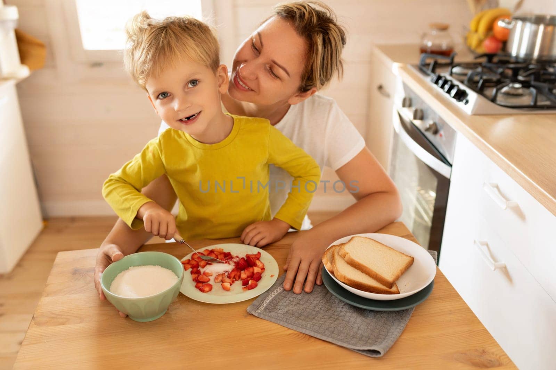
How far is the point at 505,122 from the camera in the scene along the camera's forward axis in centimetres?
152

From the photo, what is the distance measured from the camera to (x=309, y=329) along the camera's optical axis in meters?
0.84

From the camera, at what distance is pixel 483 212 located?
146cm

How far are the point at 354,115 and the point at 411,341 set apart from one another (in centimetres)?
214

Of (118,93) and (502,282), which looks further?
(118,93)

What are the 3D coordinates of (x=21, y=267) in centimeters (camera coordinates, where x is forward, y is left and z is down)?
(250, 133, 43)

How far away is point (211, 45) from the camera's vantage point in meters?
1.16

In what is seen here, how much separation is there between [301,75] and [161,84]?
0.42 m

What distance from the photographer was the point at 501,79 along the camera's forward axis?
184cm

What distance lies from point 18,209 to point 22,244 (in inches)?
7.6

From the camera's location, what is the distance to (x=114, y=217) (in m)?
3.03

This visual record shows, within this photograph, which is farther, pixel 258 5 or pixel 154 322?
pixel 258 5

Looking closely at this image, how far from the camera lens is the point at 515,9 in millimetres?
2344

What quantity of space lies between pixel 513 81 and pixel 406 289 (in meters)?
1.16

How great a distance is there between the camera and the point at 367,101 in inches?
110

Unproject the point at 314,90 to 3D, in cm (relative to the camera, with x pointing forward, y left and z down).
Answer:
(137, -10, -27)

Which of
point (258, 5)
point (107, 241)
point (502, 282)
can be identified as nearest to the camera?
point (107, 241)

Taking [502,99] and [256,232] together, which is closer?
[256,232]

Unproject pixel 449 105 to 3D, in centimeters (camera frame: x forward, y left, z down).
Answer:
(171, -61, -28)

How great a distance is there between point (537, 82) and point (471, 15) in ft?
3.38

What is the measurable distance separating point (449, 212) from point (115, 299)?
4.11 ft

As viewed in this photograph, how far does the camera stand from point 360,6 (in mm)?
2586

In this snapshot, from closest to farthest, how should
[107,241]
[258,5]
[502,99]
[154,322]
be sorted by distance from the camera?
[154,322] → [107,241] → [502,99] → [258,5]
